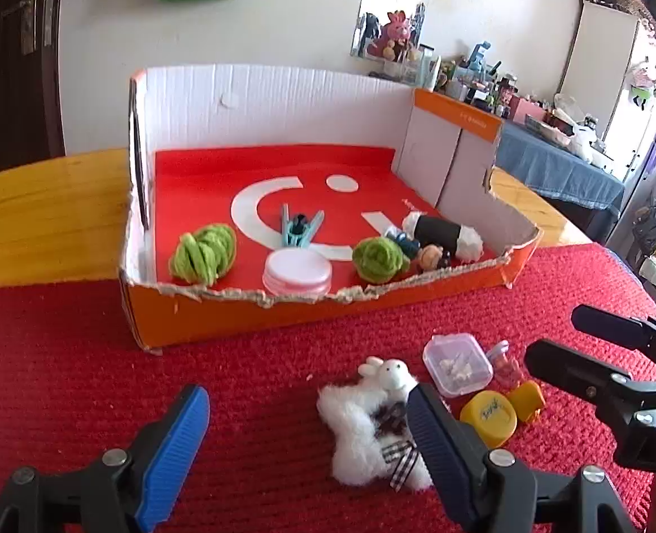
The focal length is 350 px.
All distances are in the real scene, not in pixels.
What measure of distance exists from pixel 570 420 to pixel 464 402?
8.3 cm

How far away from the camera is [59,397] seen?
0.118 meters

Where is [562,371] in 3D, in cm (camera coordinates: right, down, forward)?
(10.2, 4.2, 12.0)

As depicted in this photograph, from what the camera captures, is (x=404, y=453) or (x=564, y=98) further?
(x=564, y=98)

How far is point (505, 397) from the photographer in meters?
0.163

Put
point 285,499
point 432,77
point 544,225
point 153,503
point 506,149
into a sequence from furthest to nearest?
point 432,77 > point 506,149 > point 544,225 > point 285,499 > point 153,503

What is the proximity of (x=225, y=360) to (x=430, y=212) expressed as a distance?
24.3cm

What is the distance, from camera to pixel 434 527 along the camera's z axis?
0.358ft

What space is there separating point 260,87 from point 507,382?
306 mm

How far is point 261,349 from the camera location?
0.169 meters

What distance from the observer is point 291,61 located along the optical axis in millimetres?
1182

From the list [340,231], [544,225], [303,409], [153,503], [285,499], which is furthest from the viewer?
[544,225]

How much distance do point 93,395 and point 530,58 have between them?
209.9cm

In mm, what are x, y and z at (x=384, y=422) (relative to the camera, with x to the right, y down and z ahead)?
(25, 66, 136)

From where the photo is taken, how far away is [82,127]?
3.381 ft

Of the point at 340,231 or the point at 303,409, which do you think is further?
the point at 340,231

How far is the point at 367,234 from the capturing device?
27.1 cm

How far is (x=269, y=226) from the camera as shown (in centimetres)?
25.6

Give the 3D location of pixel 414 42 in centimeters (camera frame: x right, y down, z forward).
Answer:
(36.9, -94.6, 120.1)

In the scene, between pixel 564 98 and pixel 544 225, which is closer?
pixel 544 225

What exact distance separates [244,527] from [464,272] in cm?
15.6

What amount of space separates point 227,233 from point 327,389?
104mm

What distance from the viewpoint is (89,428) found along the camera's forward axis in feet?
0.366
